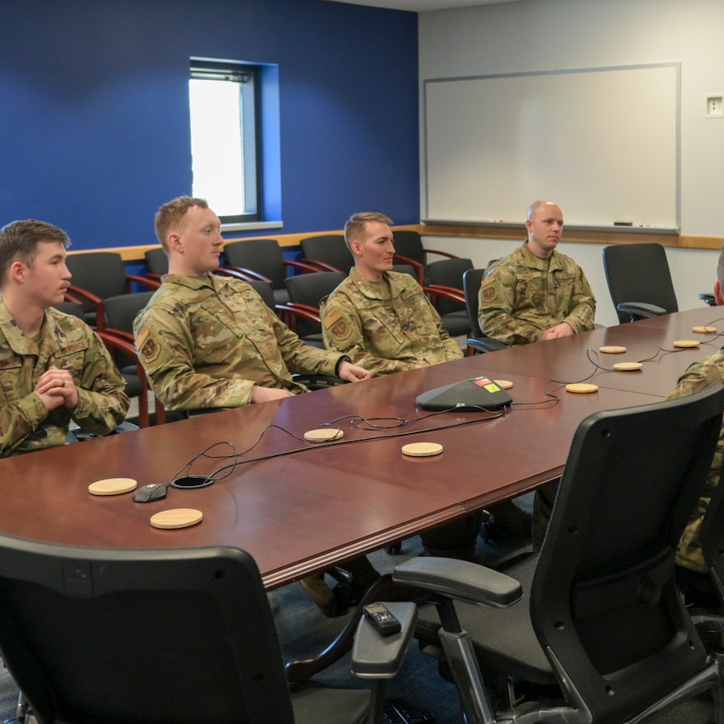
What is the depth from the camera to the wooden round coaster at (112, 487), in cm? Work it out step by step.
Edge pixels: (87, 488), (136, 485)
True size across the line of sight ~ 10.7 cm
Size in pixels = sqrt((136 - 87)**2 + (488 - 485)**2) = 49 px
Focal length ~ 1050 px
Distance from the camera = focal length * true size / size in pixels = 1050 * 10.7 / 49 = 229.3 cm
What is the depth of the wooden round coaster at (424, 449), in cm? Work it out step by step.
Edge pixels: (401, 450), (443, 449)
True size across the line of sight ~ 10.4 cm
Size in pixels = sqrt((443 - 401)**2 + (450 - 449)**2) = 42 px
Distance from the camera = focal length * true size / size in pixels = 1050 * 10.4 / 42 = 260.0 cm
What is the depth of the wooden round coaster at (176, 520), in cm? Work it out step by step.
Edge pixels: (149, 521), (202, 515)
True size across the line of sight ~ 10.6 cm
Size in pixels = sqrt((202 - 149)**2 + (521 - 515)**2) = 53 px
Distance from the camera = focal length * true size / size in pixels = 1050 * 10.6 / 53 = 210.0 cm
